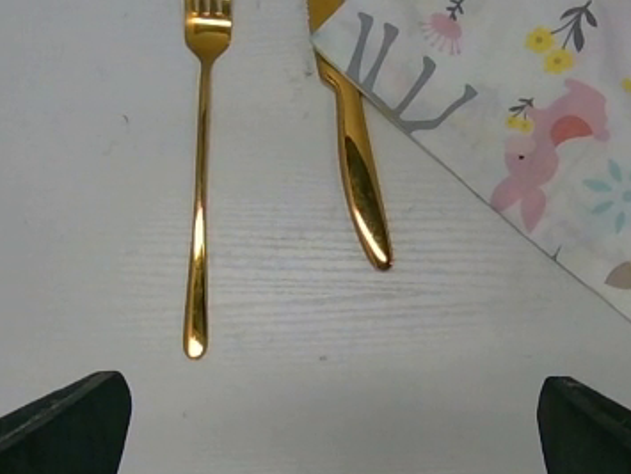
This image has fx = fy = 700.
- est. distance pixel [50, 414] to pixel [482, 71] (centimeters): 29.1
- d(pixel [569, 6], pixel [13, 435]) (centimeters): 33.7
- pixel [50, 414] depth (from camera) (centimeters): 11.5
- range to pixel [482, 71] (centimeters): 35.2
